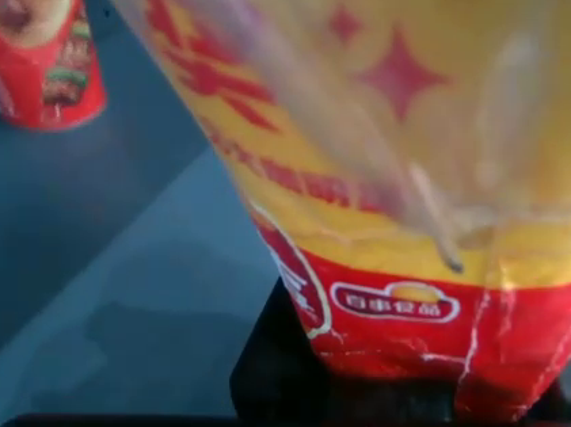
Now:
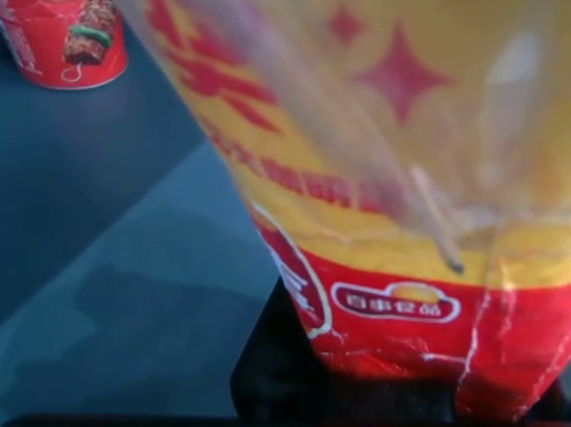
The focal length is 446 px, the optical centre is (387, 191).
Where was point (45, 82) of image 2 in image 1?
[25, 124]
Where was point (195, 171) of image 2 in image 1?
[175, 203]
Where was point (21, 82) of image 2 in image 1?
[2, 125]
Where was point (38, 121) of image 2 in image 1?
[19, 164]
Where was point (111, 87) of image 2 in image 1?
[90, 125]
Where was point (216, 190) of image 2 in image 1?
[195, 221]
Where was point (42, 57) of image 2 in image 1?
[21, 102]
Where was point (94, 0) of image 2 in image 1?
[68, 45]
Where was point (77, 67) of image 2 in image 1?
[56, 108]
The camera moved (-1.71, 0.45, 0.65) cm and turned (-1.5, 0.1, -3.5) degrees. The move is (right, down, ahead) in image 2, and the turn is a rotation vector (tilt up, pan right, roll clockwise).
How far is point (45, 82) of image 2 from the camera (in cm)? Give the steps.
In image 1: (25, 124)
Lens distortion: too large to triangulate
Estimated depth: about 28.9 cm
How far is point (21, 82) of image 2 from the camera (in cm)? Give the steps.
In image 1: (2, 125)
Lens distortion: too large to triangulate
Estimated depth: about 29.2 cm
